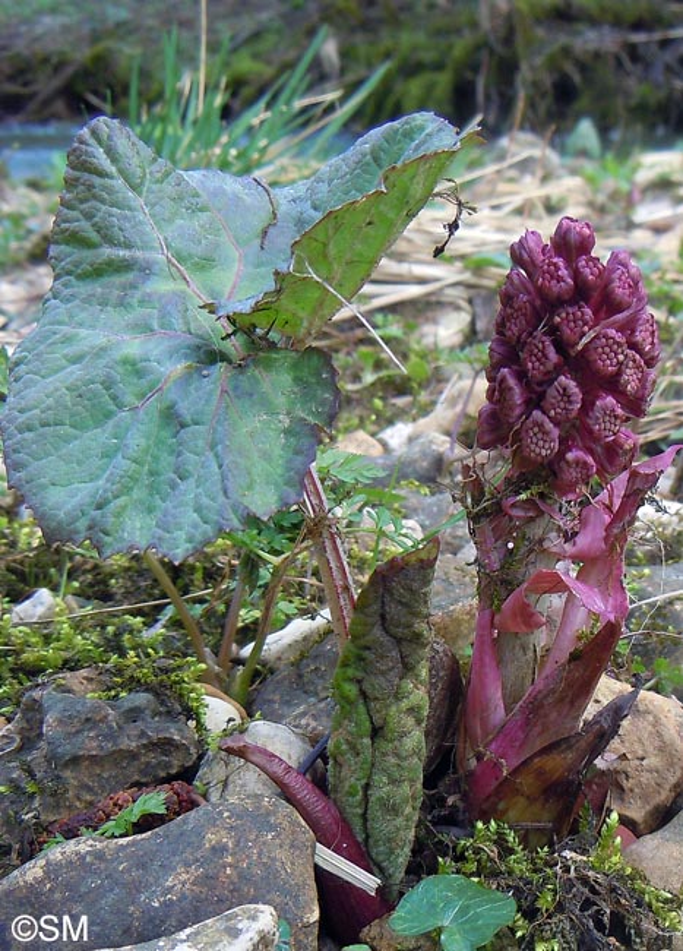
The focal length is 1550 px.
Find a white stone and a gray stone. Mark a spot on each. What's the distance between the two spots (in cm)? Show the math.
White stone: pixel (221, 932), depth ≈ 28.7 cm
Gray stone: pixel (442, 703), depth ≈ 35.2 cm
Difference across the image ≈ 5.6 cm
Depth difference = 35.2 − 28.7 = 6.5 cm
Total distance = √(difference across the image² + depth difference²) = √(5.6² + 6.5²) = 8.6 cm
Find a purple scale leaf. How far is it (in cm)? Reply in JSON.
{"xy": [326, 833], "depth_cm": 32.2}
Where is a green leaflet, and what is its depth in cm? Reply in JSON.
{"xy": [385, 711], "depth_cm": 31.8}
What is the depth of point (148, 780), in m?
0.343
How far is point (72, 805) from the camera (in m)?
0.336
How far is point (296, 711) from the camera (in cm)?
36.6
